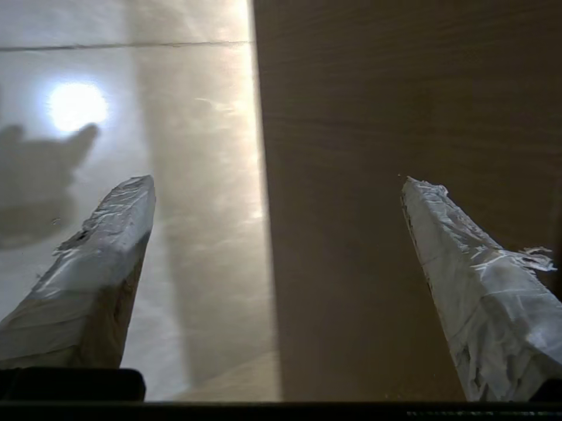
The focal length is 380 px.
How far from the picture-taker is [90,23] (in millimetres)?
444

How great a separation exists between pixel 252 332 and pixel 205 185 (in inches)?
11.94

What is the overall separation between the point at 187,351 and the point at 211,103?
16.19 inches

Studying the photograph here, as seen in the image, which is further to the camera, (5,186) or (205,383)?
(205,383)

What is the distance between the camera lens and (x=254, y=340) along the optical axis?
71.3 centimetres

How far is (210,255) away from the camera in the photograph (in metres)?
0.618

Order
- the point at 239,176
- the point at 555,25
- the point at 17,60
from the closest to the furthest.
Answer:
the point at 555,25
the point at 17,60
the point at 239,176

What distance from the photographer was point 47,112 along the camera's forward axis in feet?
1.446

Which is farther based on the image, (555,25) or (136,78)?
(136,78)

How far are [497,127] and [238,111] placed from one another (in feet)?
1.465

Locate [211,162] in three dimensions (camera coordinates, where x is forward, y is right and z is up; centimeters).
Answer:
(58.1, -11.0, 7.6)

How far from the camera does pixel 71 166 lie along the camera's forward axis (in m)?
0.469

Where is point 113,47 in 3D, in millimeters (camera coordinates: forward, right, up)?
(465, -216, 210)

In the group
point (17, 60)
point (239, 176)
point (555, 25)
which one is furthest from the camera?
point (239, 176)

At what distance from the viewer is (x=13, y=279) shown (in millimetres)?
458

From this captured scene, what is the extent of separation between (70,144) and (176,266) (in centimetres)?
23.8

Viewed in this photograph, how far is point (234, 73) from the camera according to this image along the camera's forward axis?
568mm

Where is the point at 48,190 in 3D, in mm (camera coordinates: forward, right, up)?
(459, -300, 26)

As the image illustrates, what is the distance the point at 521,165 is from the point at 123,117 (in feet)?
1.503

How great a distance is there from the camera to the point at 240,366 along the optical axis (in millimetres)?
686

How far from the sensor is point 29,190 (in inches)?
17.61

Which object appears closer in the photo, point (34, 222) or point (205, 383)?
point (34, 222)

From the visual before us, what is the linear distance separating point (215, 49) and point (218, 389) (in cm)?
55.2
